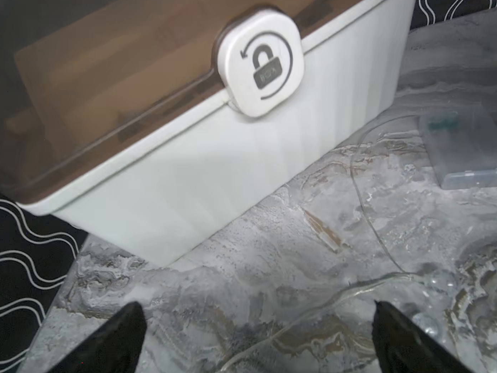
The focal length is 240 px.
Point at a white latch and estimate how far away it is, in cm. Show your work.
Location: (259, 51)
Endpoints: (226, 87), (299, 36)
Apparent span = √((299 − 226)² + (87 − 36)²) = 89 px
True span ≈ 5.1 cm
Distance = focal length × true span / apparent span = 240 × 5.1 / 89 = 13.8 cm
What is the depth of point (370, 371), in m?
0.154
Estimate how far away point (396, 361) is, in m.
0.082
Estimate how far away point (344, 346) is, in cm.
16.6
